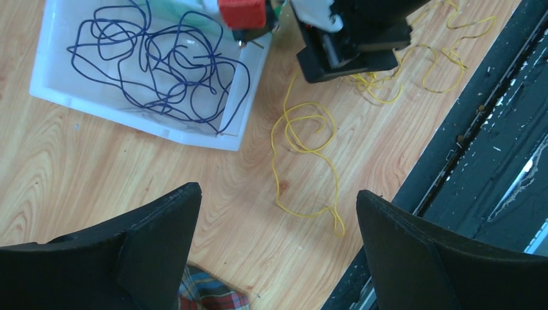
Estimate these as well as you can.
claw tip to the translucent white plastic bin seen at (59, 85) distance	230 mm
